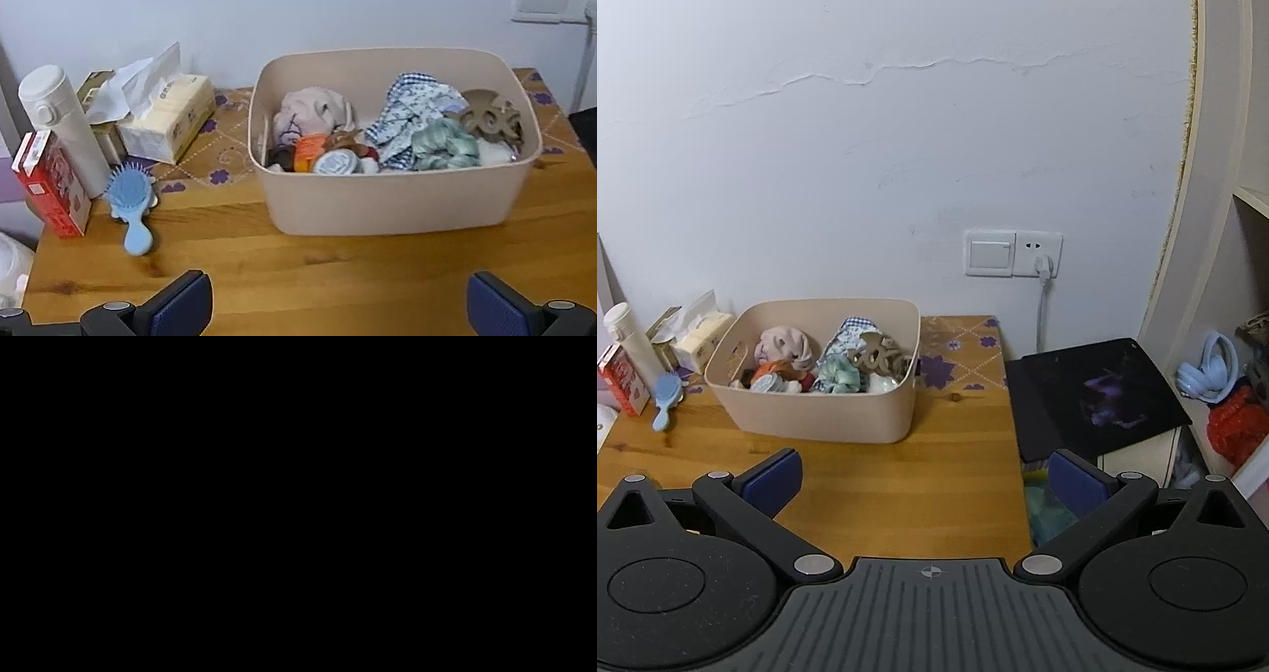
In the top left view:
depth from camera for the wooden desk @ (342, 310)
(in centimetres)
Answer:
Approximately 49.3 centimetres.
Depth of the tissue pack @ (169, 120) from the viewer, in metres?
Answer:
Maybe 0.591 metres.
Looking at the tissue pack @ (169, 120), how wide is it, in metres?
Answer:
Somewhere near 0.077 metres.
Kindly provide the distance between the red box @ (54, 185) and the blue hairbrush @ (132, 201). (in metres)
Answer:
Somewhere around 0.105 metres.
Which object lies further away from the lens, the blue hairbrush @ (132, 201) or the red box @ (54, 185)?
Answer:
Probably the blue hairbrush.
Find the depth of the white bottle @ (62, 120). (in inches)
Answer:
It's 19.3 inches away.
